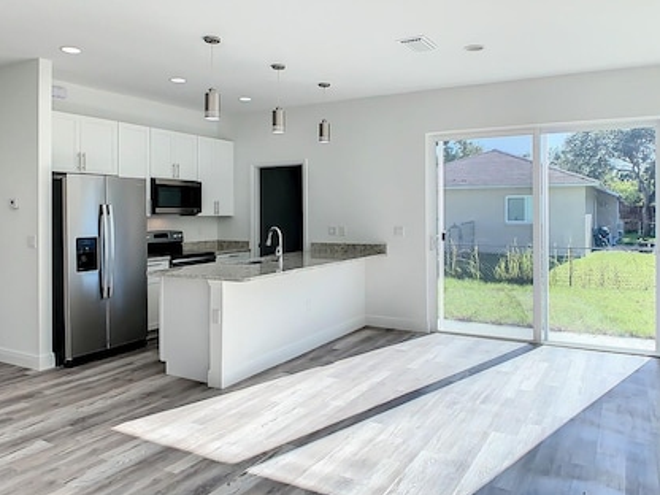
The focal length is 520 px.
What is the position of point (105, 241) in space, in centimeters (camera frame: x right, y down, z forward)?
(-210, -6, 498)

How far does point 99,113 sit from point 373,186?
316 cm

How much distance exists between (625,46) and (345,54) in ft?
7.48

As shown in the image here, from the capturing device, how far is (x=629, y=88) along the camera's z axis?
4640 mm

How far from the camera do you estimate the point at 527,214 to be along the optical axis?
524cm

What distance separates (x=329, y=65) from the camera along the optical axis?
464 centimetres

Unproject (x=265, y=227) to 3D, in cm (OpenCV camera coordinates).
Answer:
(-85, -28, 700)

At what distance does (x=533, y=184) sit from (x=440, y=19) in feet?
7.66

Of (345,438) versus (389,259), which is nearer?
(345,438)

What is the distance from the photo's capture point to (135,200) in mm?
5305

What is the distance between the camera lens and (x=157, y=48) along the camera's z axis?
4.18 metres

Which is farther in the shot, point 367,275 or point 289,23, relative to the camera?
point 367,275

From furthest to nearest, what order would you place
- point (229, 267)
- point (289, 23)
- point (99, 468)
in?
point (229, 267)
point (289, 23)
point (99, 468)

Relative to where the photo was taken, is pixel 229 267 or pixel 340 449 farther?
pixel 229 267

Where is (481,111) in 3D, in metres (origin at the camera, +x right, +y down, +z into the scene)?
(1.61, -1.44, 5.35)

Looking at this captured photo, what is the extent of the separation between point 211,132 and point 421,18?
4.28 meters

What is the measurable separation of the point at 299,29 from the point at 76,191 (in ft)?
8.36

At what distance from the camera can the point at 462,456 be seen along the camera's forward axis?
2905mm

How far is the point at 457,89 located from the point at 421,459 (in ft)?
12.9

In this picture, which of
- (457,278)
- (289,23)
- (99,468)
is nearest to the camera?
(99,468)

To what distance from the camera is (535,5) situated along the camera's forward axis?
10.5ft

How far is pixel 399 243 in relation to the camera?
19.4 feet

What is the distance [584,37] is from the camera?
12.5 feet
